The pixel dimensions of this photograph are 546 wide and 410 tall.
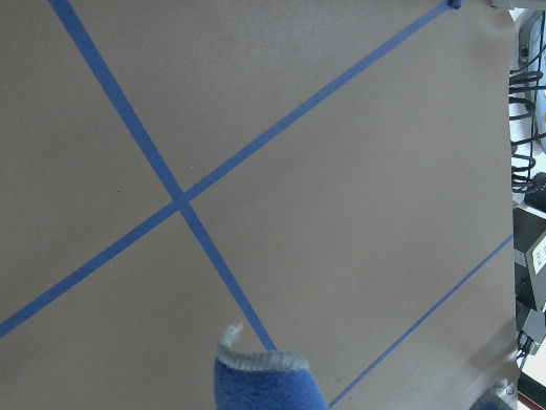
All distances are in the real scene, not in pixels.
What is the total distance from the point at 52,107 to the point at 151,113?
66 mm

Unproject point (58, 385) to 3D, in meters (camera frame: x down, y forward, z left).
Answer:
(0.145, 0.386, 0.173)

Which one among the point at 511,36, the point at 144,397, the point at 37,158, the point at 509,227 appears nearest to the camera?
the point at 37,158

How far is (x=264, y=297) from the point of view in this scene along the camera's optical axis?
1.594 ft

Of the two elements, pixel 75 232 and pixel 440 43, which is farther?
pixel 440 43

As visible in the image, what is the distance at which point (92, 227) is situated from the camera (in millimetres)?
350

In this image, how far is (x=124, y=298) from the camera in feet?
1.28

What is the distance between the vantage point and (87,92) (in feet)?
1.02

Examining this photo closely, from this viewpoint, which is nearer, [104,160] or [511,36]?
[104,160]

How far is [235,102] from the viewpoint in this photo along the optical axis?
0.38 metres

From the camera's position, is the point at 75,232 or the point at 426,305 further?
the point at 426,305

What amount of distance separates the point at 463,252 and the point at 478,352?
0.27 metres

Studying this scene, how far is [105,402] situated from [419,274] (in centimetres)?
40.8

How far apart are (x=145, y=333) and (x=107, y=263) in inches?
3.30

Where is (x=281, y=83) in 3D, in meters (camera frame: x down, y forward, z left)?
(-0.099, 0.396, -0.007)

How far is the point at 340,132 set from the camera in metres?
0.46

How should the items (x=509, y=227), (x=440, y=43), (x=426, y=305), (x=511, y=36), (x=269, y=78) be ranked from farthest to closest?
(x=509, y=227)
(x=426, y=305)
(x=511, y=36)
(x=440, y=43)
(x=269, y=78)

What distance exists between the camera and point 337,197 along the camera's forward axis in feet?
1.60

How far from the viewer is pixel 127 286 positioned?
38.7 cm

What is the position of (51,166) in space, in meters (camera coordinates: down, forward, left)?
(-0.026, 0.316, 0.146)

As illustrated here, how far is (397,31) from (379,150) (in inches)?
4.48

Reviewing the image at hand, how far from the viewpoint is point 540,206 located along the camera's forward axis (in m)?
0.91

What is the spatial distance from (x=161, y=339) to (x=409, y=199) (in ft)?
1.02
